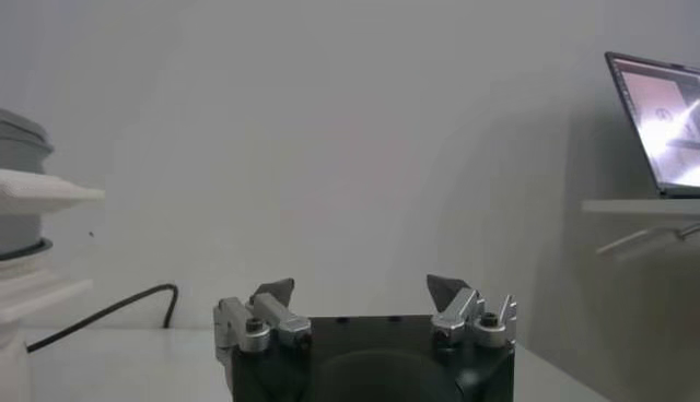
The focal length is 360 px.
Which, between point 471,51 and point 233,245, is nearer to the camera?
point 233,245

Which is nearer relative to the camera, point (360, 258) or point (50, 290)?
point (50, 290)

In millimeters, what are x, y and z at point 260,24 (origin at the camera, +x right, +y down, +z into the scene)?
(-137, -273, 534)

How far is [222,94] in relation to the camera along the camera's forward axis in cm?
52.6

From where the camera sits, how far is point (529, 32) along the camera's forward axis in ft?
2.098

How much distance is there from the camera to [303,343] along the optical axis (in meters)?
0.145

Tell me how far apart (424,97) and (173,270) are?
47.4 cm

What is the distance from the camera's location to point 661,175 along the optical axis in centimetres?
53.4

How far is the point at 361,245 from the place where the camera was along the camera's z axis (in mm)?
576

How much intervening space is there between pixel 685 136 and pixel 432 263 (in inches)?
18.53

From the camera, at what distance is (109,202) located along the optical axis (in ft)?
1.639

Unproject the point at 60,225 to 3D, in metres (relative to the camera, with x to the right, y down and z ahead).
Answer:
(-0.399, 0.025, 0.487)

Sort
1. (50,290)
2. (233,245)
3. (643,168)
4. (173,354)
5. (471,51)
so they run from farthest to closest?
(643,168) > (471,51) > (233,245) > (173,354) > (50,290)

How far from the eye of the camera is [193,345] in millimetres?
455

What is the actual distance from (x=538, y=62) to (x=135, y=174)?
2.270 ft

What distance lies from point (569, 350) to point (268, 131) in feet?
2.163

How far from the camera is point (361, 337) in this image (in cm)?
15.0

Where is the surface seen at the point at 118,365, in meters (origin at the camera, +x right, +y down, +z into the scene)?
(-0.255, 0.172, 0.389)

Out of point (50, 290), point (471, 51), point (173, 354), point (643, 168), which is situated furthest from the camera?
point (643, 168)

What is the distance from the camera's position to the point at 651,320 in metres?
0.660

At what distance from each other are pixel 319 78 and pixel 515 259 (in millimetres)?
454

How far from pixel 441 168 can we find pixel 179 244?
42.5cm

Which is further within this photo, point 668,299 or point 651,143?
point 668,299
